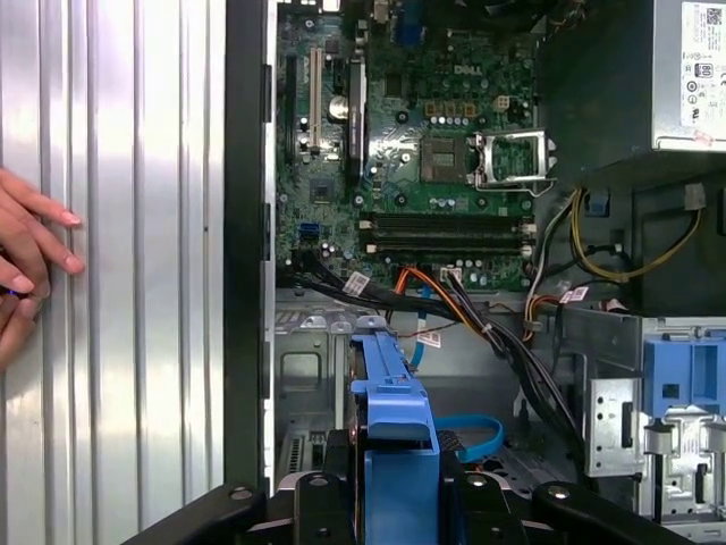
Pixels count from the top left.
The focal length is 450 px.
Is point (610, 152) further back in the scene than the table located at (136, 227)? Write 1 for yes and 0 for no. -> 0
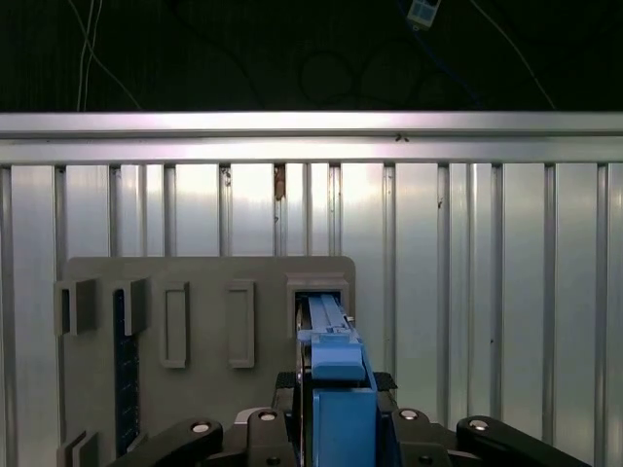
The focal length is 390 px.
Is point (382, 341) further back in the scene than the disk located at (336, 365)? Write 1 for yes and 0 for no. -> 1
